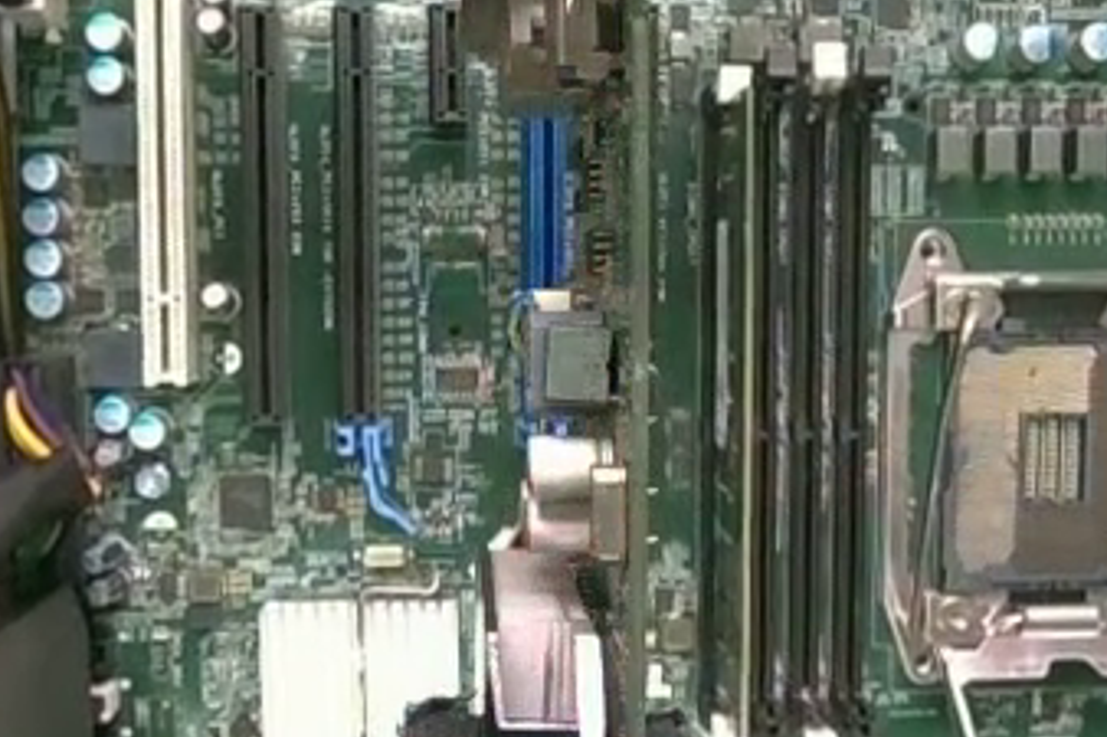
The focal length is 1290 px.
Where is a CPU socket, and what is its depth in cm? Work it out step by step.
Location: (1046, 394)
Endpoints: (1051, 273), (1051, 663)
Size in the image = 663 - 273 = 390 px
Real size: about 8.6 cm
Distance from the camera = focal length * real size / size in the image = 1290 * 8.6 / 390 = 28.4 cm
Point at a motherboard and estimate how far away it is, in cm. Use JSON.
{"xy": [902, 276], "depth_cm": 28.8}
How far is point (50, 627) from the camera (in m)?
0.247
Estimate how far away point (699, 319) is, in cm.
28.7
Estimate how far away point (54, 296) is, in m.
0.276
